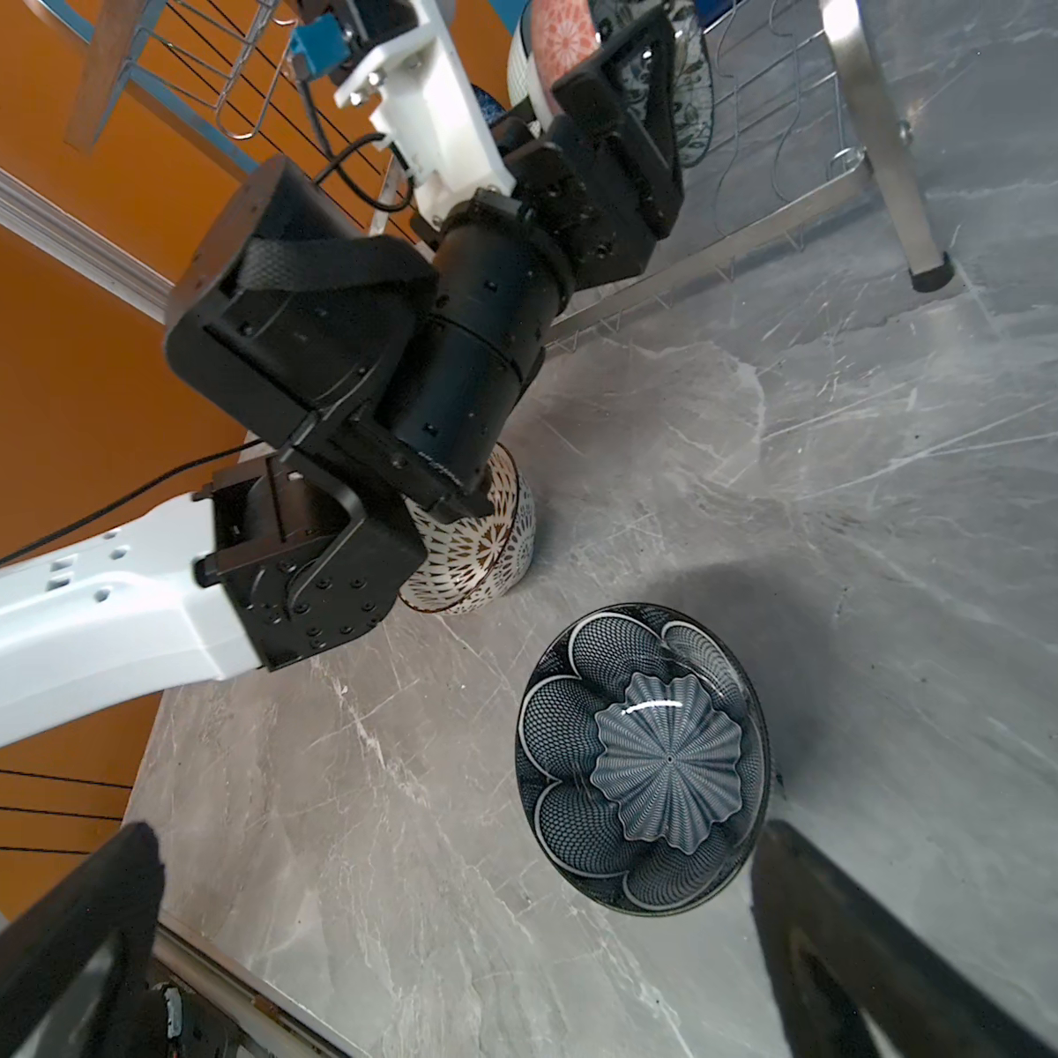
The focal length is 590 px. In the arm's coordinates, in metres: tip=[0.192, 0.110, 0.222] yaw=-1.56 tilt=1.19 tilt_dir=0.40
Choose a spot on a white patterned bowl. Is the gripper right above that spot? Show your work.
White patterned bowl: pixel (470, 548)
Where the gripper would land: (848, 898)
Offset right in the picture: about -0.163 m
Offset up in the picture: about 0.193 m
Picture right, in the arm's axes = (cos(yaw), sin(yaw)) = (cos(-1.56), sin(-1.56)) = (0.011, -1.000)
Picture up, in the arm's axes = (-sin(yaw), cos(yaw)) = (1.000, 0.011)
Move = offset right * picture right + offset up * picture up = -0.163 * (0.011, -1.000) + 0.193 * (1.000, 0.011) = (0.191, 0.165) m
Goal = tip + move = (0.192, 0.110) + (0.191, 0.165) = (0.383, 0.275) m
Distance to move = sqrt(0.191^2 + 0.165^2) = 0.252 m
Lined up (within 0.02 m)? 0.252 >= 0.02, so no
